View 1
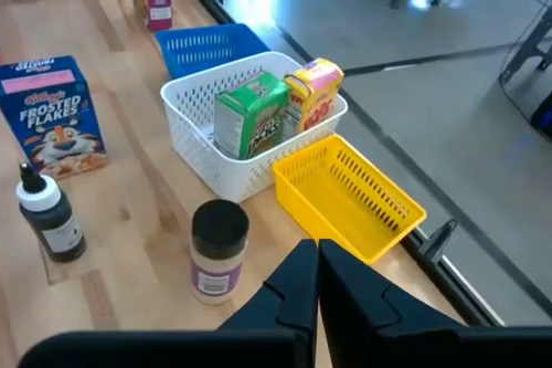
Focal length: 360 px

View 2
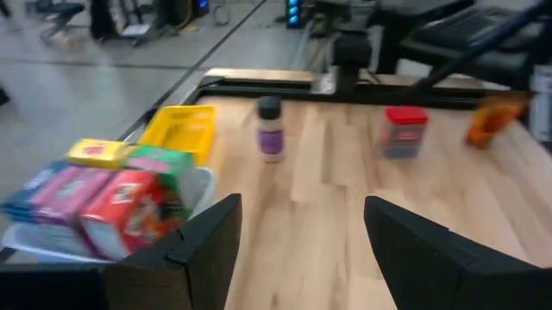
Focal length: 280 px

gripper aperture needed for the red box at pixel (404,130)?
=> about 65 millimetres
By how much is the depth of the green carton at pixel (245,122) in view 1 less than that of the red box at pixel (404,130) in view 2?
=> 124 millimetres
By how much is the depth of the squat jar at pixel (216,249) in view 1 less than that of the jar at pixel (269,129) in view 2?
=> 192 millimetres
